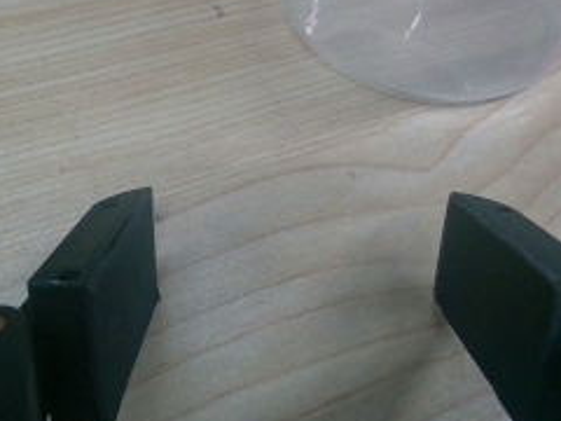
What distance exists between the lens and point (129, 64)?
0.138 m

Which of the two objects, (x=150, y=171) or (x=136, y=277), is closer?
(x=136, y=277)

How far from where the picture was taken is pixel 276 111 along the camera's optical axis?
0.135 metres

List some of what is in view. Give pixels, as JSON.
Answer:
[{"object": "clear cup", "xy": [419, 10]}]

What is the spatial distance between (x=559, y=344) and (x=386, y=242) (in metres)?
0.052

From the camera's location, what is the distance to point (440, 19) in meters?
0.158

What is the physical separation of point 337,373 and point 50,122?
92 millimetres

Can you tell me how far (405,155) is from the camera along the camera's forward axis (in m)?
0.132

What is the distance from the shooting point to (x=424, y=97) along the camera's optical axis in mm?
141

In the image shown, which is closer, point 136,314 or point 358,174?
point 136,314

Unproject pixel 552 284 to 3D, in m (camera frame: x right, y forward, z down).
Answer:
(0.036, 0.069, 0.010)

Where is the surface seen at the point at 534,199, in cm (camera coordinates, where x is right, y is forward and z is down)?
(6.3, 12.9, -0.3)

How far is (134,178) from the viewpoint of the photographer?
0.121 metres

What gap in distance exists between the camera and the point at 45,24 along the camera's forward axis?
0.142m

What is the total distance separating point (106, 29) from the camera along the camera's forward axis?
0.470 feet

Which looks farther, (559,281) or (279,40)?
(279,40)

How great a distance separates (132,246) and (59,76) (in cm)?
7.7

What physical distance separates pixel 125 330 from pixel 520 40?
0.469 ft
